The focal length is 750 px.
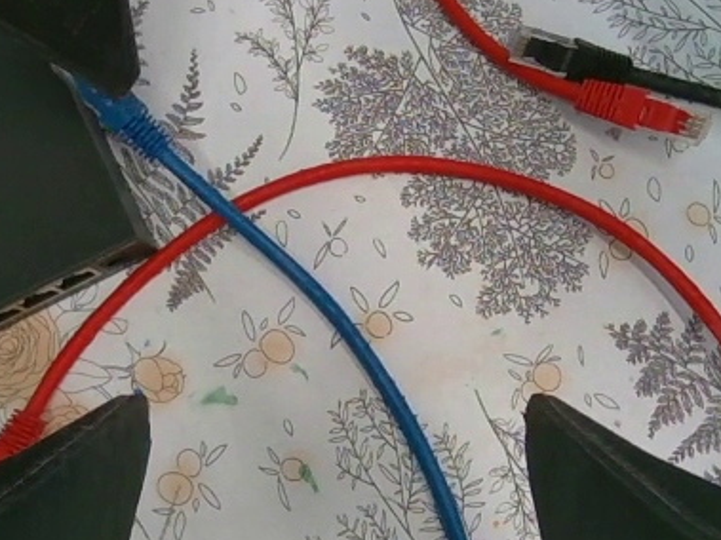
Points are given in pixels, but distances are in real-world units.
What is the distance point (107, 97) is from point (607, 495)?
0.712 ft

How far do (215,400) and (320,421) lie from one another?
38 millimetres

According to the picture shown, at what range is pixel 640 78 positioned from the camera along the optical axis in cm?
27.2

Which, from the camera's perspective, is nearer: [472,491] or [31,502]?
[31,502]

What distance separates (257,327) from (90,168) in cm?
7.9

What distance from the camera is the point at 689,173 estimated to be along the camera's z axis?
0.892ft

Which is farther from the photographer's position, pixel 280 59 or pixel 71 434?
pixel 280 59

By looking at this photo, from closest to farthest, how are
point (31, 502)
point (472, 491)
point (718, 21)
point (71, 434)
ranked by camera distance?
point (31, 502) < point (71, 434) < point (472, 491) < point (718, 21)

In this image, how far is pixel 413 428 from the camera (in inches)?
10.00

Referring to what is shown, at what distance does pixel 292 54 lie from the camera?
284 millimetres

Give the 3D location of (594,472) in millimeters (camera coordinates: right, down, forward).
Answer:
(34, 30, 108)

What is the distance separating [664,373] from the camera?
0.26 m

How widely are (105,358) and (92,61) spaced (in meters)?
0.10

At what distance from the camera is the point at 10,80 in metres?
0.26

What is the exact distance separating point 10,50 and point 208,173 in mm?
79

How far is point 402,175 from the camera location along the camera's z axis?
0.899ft

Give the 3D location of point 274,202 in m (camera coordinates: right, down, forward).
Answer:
(-0.031, -0.024, 0.273)

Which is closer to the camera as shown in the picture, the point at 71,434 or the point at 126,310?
the point at 71,434

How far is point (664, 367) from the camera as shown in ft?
0.85

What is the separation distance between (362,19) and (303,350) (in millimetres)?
126

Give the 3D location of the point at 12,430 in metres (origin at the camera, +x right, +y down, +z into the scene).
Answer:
(-0.120, 0.055, 0.251)

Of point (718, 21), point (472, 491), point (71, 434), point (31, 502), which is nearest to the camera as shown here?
point (31, 502)

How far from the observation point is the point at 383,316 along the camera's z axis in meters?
0.27
